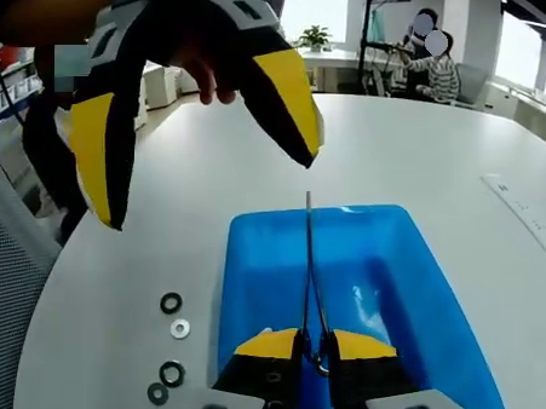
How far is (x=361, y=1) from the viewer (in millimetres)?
2957

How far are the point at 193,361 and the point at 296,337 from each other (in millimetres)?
90

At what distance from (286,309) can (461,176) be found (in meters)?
0.314

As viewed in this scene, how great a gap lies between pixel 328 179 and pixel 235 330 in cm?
21.7

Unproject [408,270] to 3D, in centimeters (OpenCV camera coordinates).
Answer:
(8.9, 4.4, 14.9)

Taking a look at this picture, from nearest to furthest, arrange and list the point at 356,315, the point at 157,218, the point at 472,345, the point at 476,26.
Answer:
1. the point at 472,345
2. the point at 356,315
3. the point at 157,218
4. the point at 476,26

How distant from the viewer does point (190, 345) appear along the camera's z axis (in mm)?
149

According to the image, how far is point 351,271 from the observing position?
0.185 metres

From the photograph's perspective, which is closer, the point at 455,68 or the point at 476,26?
the point at 455,68

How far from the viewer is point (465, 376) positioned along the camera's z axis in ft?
0.253

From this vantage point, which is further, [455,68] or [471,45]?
[471,45]

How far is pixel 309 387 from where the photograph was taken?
12.0 cm

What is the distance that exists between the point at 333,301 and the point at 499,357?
0.138 m

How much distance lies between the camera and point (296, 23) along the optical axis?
10.635 ft

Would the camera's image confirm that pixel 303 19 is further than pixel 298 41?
Yes

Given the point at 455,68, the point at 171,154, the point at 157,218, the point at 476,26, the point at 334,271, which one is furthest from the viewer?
the point at 476,26

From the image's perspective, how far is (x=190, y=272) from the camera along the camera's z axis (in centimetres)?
20.1

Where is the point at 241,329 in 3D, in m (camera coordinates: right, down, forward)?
(-0.021, 0.074, 0.139)

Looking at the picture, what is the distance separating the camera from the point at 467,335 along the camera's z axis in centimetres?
8.5

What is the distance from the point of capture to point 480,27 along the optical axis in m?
2.188

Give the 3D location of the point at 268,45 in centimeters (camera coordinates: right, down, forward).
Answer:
(-0.5, -6.8, 9.4)

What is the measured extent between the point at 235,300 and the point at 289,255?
0.061m

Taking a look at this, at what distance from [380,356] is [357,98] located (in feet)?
2.223
